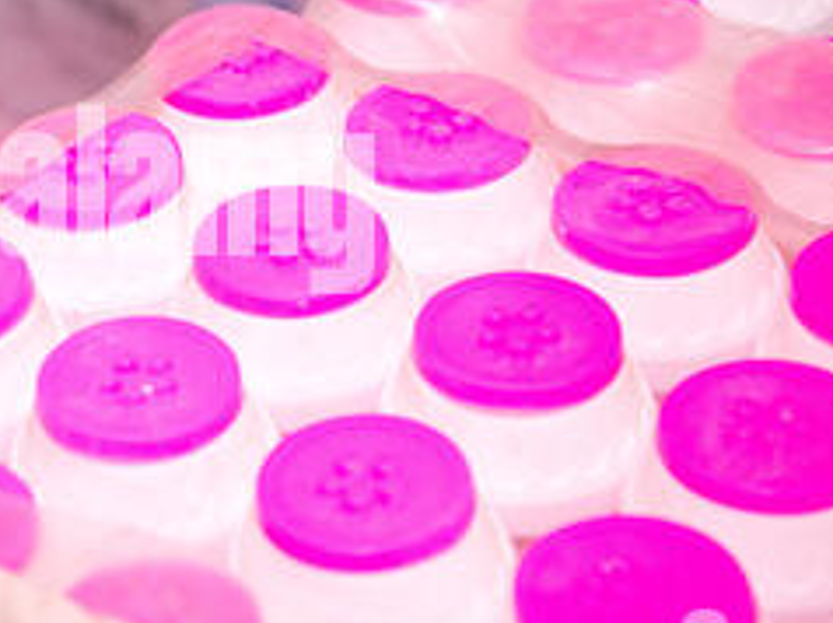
I'd like the distance from the camera to the pink plastic bottle cap at (775,439).
(A) 52 centimetres
(B) 111 centimetres
(A)
What's the z-distance of the magenta screw cap at (631,600) from the camera?
(A) 49 centimetres
(B) 31 centimetres
(A)
How far is point (495,337) from where the picture was taken?
(A) 539 centimetres
(B) 250 centimetres
(C) 116 centimetres
(D) 54 centimetres
(D)
